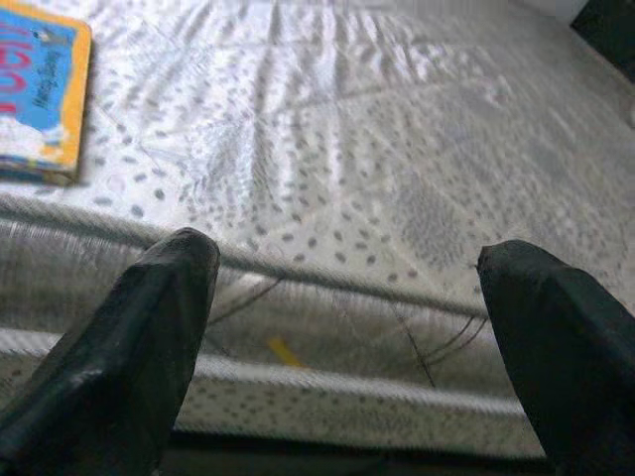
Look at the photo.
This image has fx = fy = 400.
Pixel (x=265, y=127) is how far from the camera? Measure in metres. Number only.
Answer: 0.326
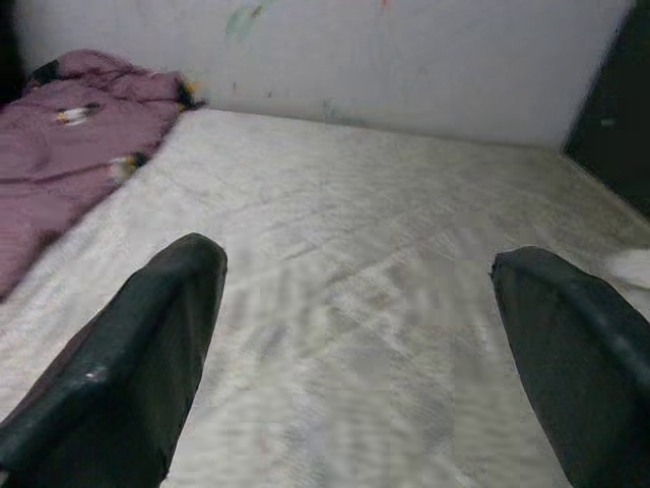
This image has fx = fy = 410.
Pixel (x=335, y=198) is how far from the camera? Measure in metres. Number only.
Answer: 0.982
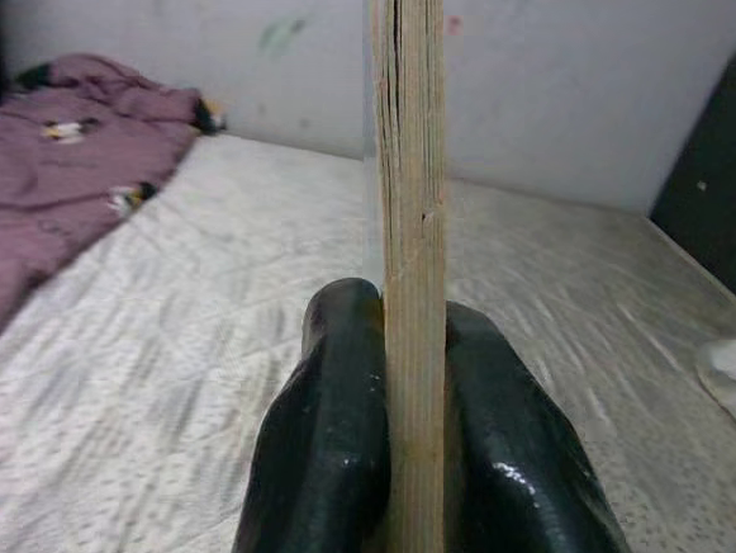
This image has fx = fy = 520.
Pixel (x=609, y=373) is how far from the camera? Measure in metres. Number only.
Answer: 0.829
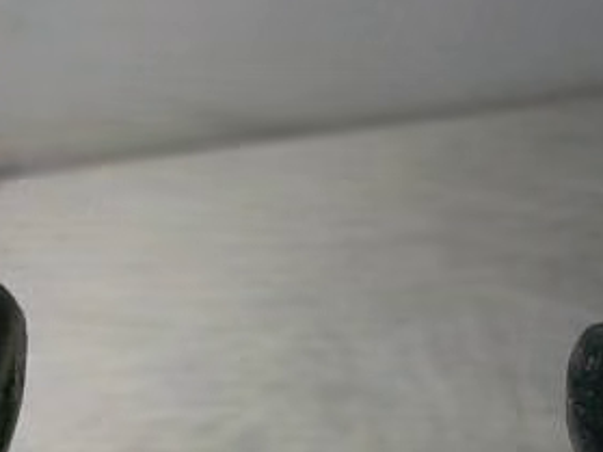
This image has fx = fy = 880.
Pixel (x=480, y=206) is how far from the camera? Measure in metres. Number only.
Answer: 1.031
